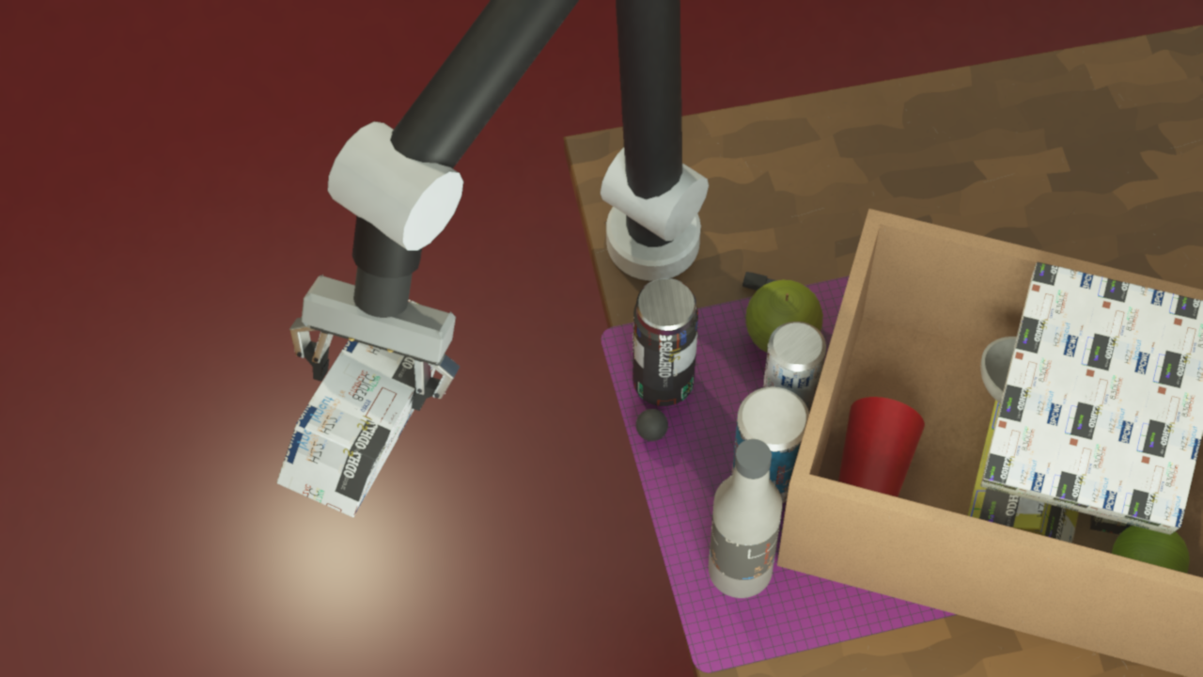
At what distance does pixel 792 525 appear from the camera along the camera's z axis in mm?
1982

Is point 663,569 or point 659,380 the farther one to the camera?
point 663,569

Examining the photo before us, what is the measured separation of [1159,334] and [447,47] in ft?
5.137

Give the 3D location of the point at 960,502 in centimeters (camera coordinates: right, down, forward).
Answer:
(34.0, 15.6, 209.2)

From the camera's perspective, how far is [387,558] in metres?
2.837

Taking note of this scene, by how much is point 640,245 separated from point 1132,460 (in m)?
0.549

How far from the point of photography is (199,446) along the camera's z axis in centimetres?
292.1

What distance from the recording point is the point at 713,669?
6.598ft

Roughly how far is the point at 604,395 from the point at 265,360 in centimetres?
46.3

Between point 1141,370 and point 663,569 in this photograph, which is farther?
point 663,569

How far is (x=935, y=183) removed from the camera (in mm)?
2282

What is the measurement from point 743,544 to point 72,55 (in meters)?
1.698

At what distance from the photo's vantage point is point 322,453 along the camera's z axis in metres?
1.777

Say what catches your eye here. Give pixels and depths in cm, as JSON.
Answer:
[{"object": "jar", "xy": [664, 342], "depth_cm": 203.7}]

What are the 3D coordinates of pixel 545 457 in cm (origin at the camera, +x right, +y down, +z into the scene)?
(-7.4, 15.7, 290.9)

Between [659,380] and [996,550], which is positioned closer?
[996,550]

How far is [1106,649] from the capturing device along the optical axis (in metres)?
2.006

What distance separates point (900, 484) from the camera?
6.735 ft
